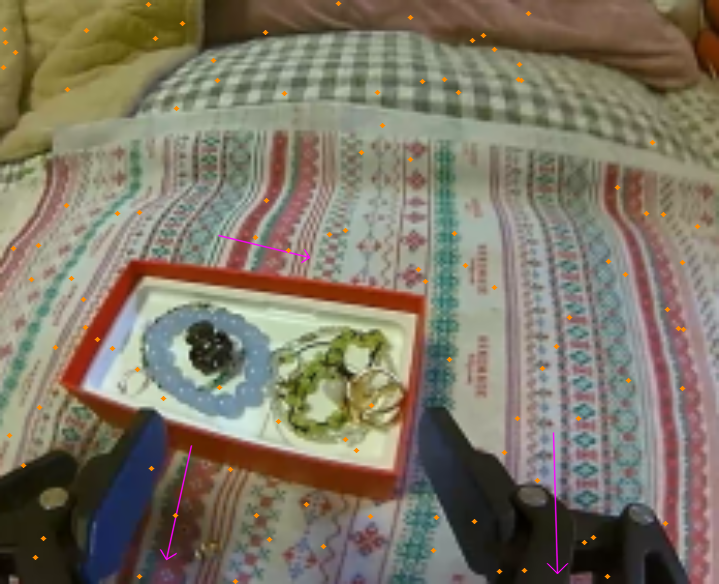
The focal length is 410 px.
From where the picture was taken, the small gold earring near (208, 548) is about 17 cm away.
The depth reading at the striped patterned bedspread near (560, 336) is 24 cm.
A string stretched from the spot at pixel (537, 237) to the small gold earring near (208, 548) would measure 29 cm.
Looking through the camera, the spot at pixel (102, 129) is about 37 cm away.
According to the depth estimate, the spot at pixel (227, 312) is 22 cm from the camera.
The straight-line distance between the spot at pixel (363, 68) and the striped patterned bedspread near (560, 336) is 32 cm.
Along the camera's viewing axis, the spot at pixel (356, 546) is 18 cm out.
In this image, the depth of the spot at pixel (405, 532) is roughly 18 cm.
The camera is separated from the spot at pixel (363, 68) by 39 cm.
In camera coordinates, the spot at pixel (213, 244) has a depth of 30 cm.
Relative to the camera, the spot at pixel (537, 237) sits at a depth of 29 cm.
